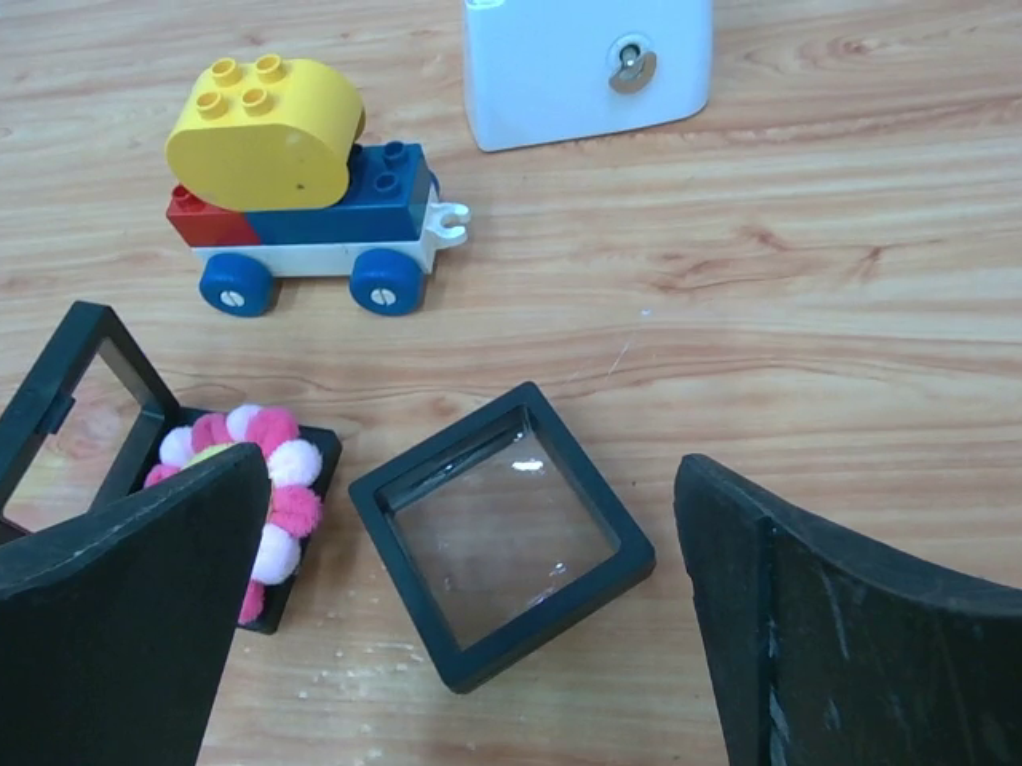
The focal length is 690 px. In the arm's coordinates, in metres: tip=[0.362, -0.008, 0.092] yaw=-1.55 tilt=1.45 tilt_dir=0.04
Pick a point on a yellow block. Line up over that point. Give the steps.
Yellow block: pixel (270, 123)
Going straight down, the gripper lands at: (514, 567)
Gap right in the picture ≈ -0.064 m
Gap up in the picture ≈ 0.116 m
Picture right, in the arm's axes = (cos(yaw), sin(yaw)) = (cos(-1.55), sin(-1.55)) = (0.021, -1.000)
Picture up, in the arm's axes = (-sin(yaw), cos(yaw)) = (1.000, 0.021)
Move = gap right · picture right + gap up · picture up = -0.064 · (0.021, -1.000) + 0.116 · (1.000, 0.021) = (0.115, 0.066) m
Goal = tip + move = (0.362, -0.008) + (0.115, 0.066) = (0.477, 0.058) m
Distance to move = √(0.115² + 0.066²) = 0.133 m
Lined up already (within 0.02 m)? 0.133 ≥ 0.02, so no
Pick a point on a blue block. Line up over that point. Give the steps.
Blue block: pixel (377, 214)
Going straight down, the gripper lands at: (514, 567)
Gap right in the picture ≈ -0.043 m
Gap up in the picture ≈ 0.117 m
Picture right, in the arm's axes = (cos(yaw), sin(yaw)) = (cos(-1.55), sin(-1.55)) = (0.021, -1.000)
Picture up, in the arm's axes = (-sin(yaw), cos(yaw)) = (1.000, 0.021)
Move = gap right · picture right + gap up · picture up = -0.043 · (0.021, -1.000) + 0.117 · (1.000, 0.021) = (0.116, 0.045) m
Goal = tip + move = (0.362, -0.008) + (0.116, 0.045) = (0.478, 0.037) m
Distance to move = √(0.116² + 0.045²) = 0.124 m
Lined up already (within 0.02 m)? 0.124 ≥ 0.02, so no
